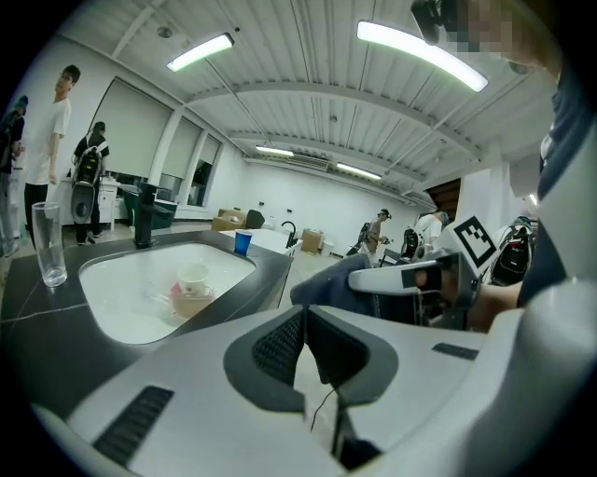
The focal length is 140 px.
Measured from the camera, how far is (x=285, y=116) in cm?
248.6

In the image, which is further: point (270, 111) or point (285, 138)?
point (285, 138)

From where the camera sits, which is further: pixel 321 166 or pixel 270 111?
pixel 321 166

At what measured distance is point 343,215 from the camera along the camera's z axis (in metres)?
4.752

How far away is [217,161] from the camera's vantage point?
3.739m

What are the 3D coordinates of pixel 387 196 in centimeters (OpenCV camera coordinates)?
(307.0, -148.1, 441.5)

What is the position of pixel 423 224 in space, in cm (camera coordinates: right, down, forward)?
(147.7, -16.7, 138.3)

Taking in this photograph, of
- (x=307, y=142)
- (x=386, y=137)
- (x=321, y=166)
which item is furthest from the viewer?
(x=321, y=166)

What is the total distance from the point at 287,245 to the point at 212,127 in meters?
4.206

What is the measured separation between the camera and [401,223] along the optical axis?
4.418 m

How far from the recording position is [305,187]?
4.878 metres

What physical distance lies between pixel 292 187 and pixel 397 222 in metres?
4.008

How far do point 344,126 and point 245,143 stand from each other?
332.3 centimetres

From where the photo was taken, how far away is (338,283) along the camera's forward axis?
16.7 centimetres

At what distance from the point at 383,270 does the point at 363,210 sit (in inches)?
199.35

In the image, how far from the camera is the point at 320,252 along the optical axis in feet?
15.477

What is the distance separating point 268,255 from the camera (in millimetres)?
597

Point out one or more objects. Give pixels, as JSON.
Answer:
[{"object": "cup", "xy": [191, 277]}]
